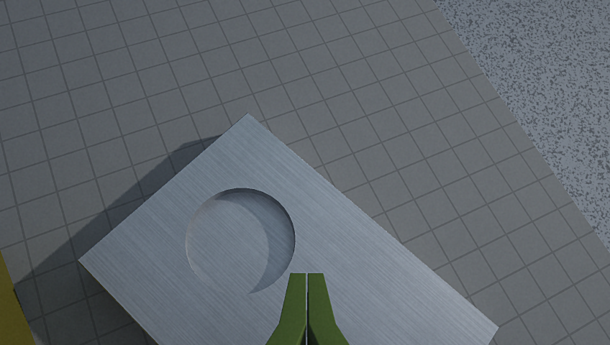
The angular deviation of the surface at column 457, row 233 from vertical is 90°.
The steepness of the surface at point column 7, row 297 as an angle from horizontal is 90°.
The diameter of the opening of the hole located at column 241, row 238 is 5cm.
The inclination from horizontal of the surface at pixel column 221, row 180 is 0°.
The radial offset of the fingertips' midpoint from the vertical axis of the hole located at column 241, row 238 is 4cm.
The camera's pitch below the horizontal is 66°.
